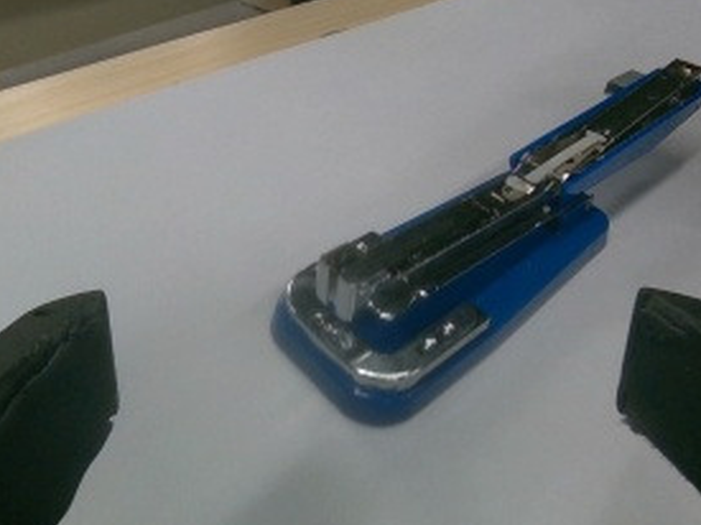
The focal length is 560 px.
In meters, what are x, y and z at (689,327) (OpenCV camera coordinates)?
(0.048, 0.009, 0.082)

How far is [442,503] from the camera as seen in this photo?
0.484 feet

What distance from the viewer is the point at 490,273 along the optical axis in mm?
190

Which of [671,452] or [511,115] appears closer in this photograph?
[671,452]

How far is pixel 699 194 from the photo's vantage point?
0.839 feet

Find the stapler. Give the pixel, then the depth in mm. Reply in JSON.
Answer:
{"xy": [457, 279], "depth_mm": 177}

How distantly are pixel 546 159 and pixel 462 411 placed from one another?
0.331 feet

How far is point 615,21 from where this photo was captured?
39.5 cm

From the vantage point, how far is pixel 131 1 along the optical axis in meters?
1.34

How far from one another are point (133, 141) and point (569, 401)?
0.22m

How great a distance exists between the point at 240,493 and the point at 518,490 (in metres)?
0.07

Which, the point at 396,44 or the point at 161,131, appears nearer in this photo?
the point at 161,131

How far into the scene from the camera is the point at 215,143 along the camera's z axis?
0.26m

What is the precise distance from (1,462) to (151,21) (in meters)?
1.57

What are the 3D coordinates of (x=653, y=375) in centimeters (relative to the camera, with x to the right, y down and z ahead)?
(4.7, 1.8, 8.9)

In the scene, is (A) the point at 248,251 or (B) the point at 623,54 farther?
(B) the point at 623,54

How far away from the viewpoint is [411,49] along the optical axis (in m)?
0.35

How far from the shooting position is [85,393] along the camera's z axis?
79 mm
